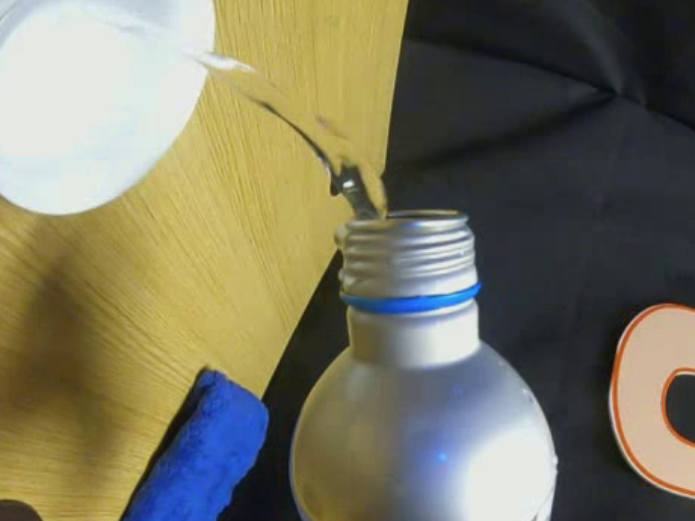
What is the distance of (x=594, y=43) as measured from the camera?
1.814 feet

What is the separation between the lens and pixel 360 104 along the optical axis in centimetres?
51.6

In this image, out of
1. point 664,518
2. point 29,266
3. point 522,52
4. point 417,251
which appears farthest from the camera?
point 522,52

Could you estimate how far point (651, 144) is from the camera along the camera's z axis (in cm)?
56.6

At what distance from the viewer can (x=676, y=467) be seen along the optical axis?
13.48 inches

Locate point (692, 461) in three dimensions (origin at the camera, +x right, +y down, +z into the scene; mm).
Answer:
(334, 209, 343)

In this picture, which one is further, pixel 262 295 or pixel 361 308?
pixel 262 295

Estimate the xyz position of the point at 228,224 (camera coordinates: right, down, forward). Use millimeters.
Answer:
(-93, -34, 371)

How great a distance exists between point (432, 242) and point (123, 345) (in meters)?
0.27

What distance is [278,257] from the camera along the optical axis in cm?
47.7

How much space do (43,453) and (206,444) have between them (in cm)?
18.4

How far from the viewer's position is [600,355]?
1.428 ft

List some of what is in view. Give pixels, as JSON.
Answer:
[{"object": "water bottle", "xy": [423, 462]}]

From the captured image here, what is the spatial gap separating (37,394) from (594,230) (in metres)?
0.58

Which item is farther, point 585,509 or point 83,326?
point 585,509

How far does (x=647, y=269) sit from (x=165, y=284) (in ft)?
1.67

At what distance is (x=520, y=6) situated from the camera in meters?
0.55

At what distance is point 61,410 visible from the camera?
0.23m
